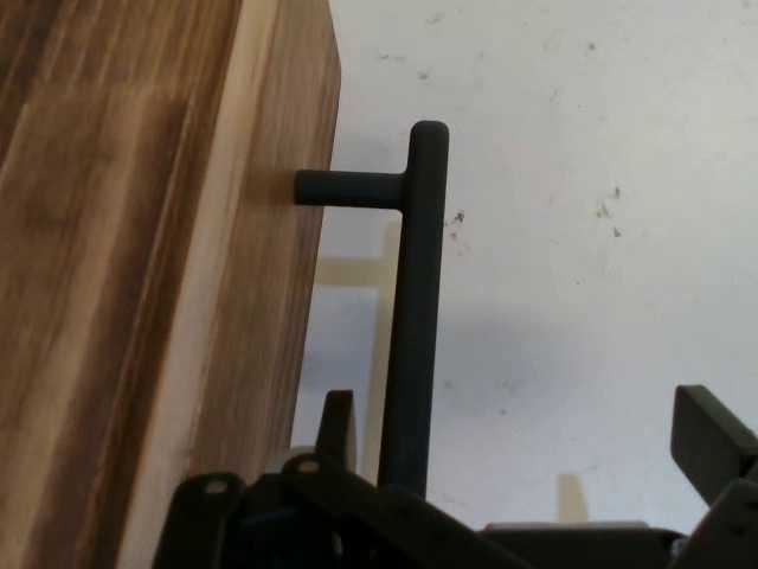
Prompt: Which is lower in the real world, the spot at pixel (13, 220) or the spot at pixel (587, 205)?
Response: The spot at pixel (587, 205).

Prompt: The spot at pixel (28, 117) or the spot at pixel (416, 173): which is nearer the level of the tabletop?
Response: The spot at pixel (416, 173).

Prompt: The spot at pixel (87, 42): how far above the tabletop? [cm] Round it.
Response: 14 cm.

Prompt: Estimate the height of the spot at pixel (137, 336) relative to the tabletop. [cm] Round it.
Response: 13 cm.

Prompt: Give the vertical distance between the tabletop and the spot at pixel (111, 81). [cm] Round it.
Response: 14 cm.

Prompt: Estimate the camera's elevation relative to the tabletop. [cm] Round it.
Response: 29 cm.

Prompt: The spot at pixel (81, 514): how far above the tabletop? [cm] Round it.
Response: 14 cm.

